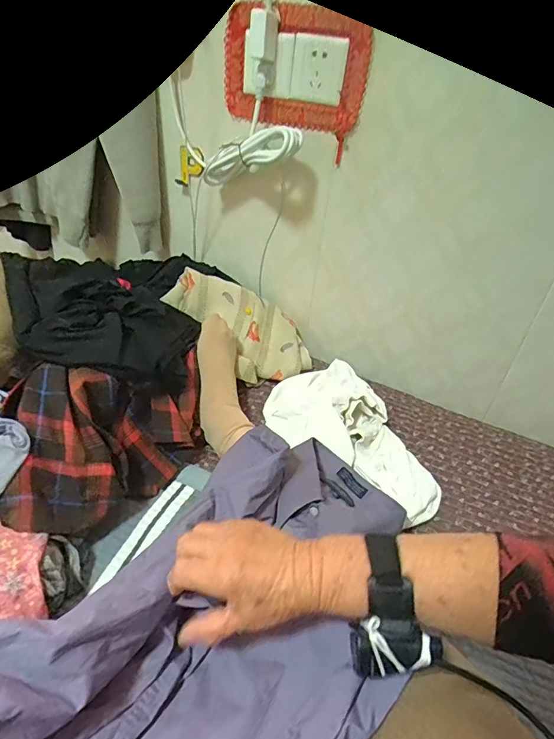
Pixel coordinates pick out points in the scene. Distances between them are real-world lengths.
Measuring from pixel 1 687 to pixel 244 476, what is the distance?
28.3 cm

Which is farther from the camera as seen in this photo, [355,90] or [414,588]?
[355,90]

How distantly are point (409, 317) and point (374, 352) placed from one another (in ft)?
0.347

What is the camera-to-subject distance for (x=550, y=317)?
65.1 centimetres

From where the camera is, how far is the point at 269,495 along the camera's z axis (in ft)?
1.688

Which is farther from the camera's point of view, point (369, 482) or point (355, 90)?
point (355, 90)

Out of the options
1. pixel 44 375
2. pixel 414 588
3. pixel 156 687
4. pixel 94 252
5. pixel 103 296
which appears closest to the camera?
pixel 414 588

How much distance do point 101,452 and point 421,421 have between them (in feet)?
1.709

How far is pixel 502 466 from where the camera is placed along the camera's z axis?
70.3 cm

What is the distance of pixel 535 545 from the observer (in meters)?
0.334

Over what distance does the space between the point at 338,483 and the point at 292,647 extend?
24.1cm

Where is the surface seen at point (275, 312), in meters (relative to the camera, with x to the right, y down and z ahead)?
(-0.003, -0.116, 0.897)

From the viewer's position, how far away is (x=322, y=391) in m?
0.758

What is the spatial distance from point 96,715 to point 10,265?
583 millimetres

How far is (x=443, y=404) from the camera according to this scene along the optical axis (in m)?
0.906

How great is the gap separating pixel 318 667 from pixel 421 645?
0.096 m

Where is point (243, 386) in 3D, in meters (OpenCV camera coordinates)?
(-0.060, 0.030, 0.792)

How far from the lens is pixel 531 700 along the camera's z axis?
47.2cm

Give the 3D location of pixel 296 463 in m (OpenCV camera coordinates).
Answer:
(0.027, 0.128, 0.597)

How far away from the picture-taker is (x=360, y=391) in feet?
2.419

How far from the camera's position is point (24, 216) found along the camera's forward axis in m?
1.049

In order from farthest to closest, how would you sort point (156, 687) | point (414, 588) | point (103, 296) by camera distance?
point (103, 296)
point (156, 687)
point (414, 588)

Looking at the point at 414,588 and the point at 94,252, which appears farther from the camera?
the point at 94,252
